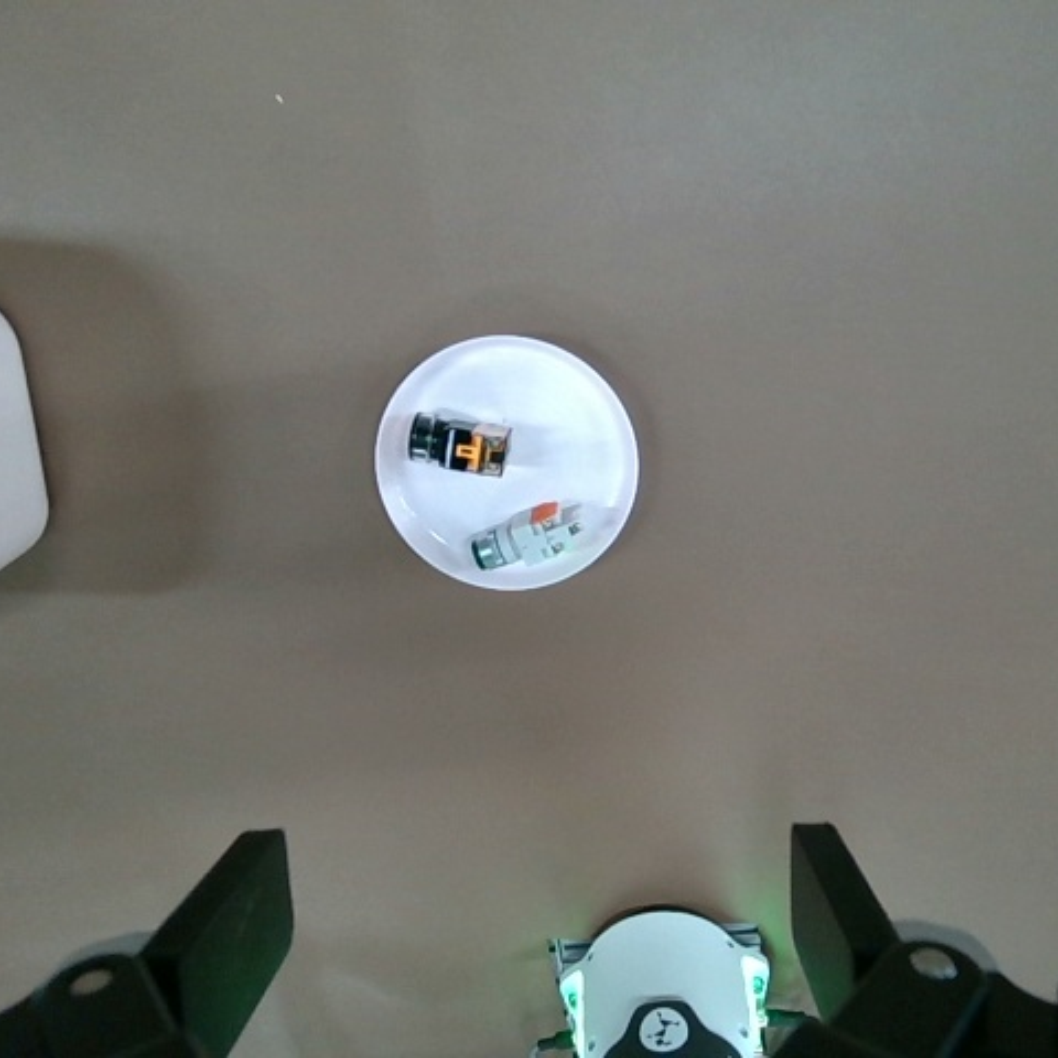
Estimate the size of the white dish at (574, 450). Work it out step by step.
Actual size ≈ 18.1 cm
Edge pixels: (450, 349), (564, 578)
Apparent size = √((564 − 450)² + (578 − 349)²) = 256 px
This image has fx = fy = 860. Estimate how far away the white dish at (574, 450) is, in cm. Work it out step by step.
Depth = focal length × actual size / apparent size = 860 × 18.1 / 256 = 60.8 cm
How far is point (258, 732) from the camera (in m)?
0.694
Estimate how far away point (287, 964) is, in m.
0.779
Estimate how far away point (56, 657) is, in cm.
67.3
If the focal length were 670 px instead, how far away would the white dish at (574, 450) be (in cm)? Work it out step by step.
Depth = focal length × actual size / apparent size = 670 × 18.1 / 256 = 47.4 cm
